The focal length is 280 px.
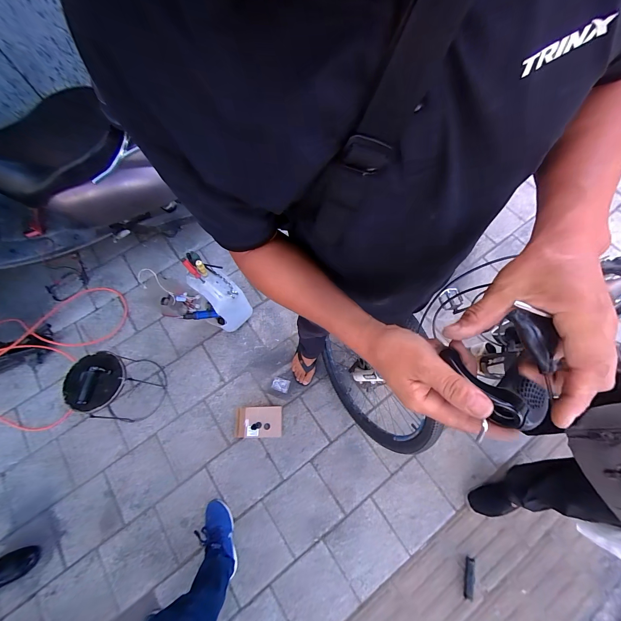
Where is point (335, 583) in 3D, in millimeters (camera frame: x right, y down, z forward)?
(93, 1019, 1034)

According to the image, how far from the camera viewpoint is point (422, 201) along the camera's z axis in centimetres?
25.3

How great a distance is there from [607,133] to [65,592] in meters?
1.854

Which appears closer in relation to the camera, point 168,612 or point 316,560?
point 168,612

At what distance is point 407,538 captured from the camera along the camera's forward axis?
42.67 inches

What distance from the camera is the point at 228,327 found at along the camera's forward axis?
1314mm

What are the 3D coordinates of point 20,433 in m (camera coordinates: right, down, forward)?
(-1.221, 0.517, 1.169)

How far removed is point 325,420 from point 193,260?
88.6cm

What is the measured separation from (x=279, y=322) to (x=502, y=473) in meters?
1.153

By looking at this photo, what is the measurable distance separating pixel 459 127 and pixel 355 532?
1.340 metres

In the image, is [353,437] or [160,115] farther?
[353,437]

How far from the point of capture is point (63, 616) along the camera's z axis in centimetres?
99.2

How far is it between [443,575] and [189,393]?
1244mm

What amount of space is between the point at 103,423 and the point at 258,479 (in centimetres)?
70.2

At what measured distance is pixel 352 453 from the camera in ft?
3.935

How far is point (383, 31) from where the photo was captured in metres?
0.146

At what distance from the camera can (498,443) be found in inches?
47.24

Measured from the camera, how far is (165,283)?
128.2 cm

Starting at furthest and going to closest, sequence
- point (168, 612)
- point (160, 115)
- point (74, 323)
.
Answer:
point (74, 323)
point (168, 612)
point (160, 115)

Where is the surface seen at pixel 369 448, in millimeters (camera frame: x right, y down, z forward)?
(252, 595, 1192)

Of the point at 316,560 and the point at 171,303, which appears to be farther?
the point at 171,303

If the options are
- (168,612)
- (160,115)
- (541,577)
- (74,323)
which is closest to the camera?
(160,115)

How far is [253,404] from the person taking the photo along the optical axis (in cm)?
126.5
